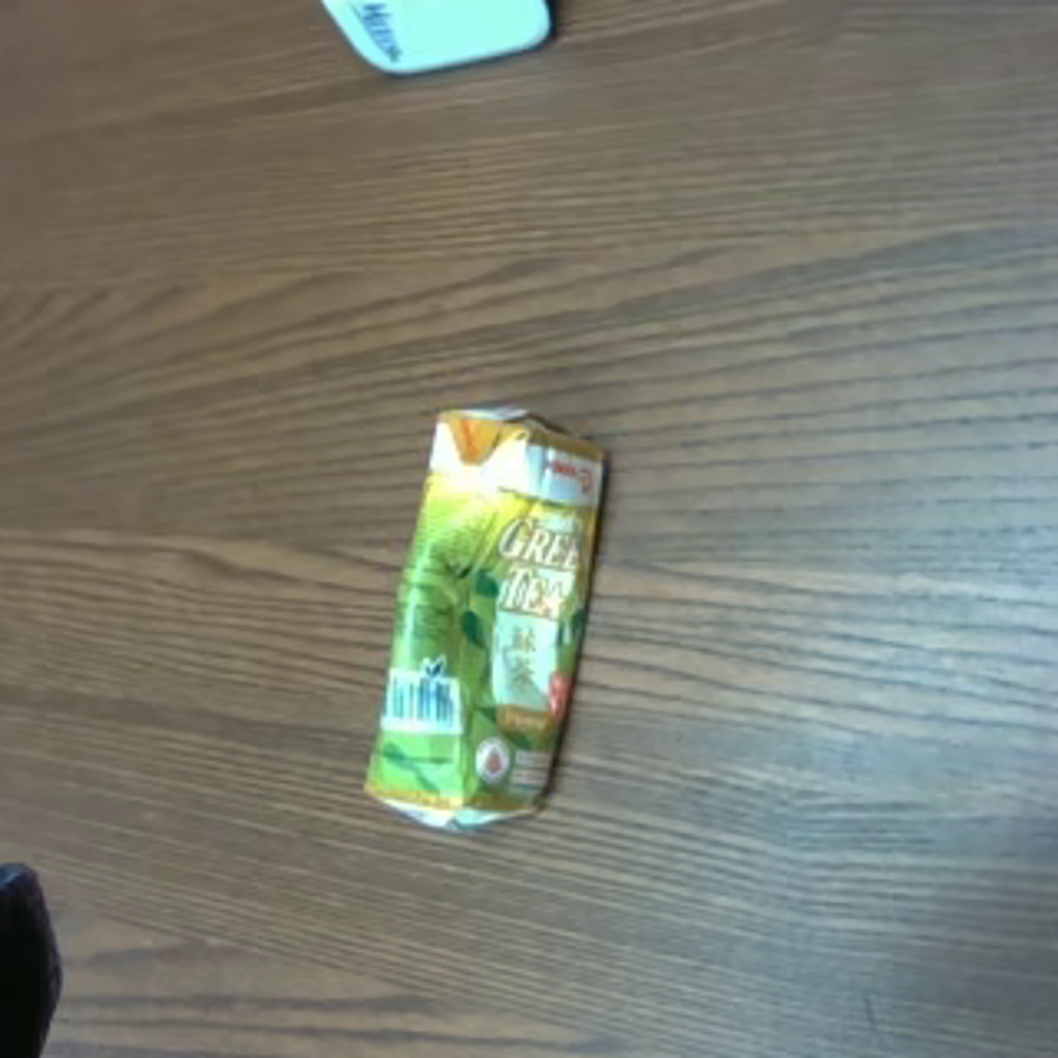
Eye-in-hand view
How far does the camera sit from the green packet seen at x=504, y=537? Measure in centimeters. 35.6
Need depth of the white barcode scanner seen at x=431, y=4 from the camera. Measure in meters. 0.425
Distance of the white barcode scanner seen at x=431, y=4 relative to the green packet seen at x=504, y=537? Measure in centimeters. 22.5
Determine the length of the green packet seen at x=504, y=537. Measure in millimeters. 134
